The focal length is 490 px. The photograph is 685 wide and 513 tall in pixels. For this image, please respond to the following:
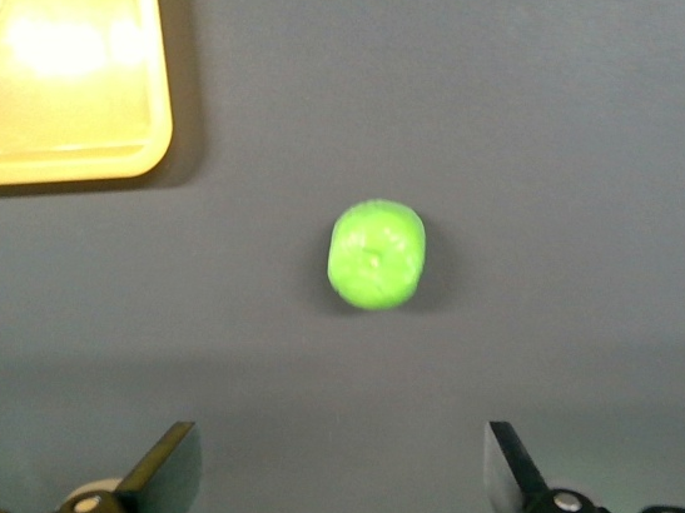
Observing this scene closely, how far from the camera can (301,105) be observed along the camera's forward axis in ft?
1.175

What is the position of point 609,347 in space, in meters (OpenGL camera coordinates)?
(0.206, -0.070, -0.361)

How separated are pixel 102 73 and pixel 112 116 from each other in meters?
0.032

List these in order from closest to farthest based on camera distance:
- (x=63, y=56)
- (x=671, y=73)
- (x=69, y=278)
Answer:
(x=671, y=73)
(x=63, y=56)
(x=69, y=278)

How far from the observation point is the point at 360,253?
12.22 inches

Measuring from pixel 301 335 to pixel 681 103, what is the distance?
325 millimetres

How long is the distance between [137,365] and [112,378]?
0.026m

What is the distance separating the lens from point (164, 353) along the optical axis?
401mm

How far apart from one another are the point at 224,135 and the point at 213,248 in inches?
3.39

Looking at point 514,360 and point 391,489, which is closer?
point 514,360

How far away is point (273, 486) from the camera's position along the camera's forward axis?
410mm

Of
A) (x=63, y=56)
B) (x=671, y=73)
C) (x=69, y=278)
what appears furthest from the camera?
(x=69, y=278)

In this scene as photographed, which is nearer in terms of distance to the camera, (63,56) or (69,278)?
(63,56)

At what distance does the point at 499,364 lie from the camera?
1.222ft

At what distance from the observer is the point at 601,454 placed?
375 millimetres

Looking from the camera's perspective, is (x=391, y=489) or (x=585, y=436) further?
(x=391, y=489)

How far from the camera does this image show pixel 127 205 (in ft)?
1.260

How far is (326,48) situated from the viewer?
1.148 ft

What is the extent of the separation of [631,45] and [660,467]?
0.324 m

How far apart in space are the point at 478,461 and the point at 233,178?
299 mm

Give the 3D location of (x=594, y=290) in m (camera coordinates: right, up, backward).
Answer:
(0.190, -0.026, -0.356)

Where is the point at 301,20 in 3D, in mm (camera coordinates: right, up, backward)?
(-29, 168, -349)

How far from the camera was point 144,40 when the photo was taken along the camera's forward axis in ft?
1.134
